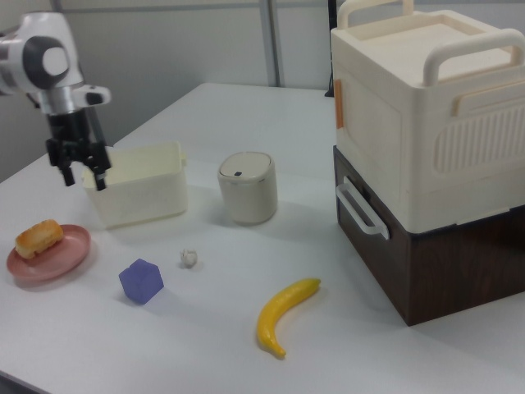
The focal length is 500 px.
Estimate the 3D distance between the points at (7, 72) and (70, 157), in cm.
23.5
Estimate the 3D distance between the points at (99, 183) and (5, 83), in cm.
26.3
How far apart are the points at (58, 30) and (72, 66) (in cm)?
6.8
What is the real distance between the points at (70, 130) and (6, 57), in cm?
18.6
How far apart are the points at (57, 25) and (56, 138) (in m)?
0.21
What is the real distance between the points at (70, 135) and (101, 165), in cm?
8.1
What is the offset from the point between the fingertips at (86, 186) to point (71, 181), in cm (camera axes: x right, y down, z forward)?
-3.8, -1.1, 1.9
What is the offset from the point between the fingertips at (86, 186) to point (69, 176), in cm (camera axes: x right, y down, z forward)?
-4.1, -2.3, 1.1
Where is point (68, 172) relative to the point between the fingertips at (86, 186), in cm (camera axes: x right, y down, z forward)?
-4.1, -3.0, 0.8
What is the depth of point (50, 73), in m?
0.85
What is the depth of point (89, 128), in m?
1.00
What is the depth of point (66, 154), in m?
1.02
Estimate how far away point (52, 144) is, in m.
1.03
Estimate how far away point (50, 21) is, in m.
0.89
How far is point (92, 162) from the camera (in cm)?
100.5
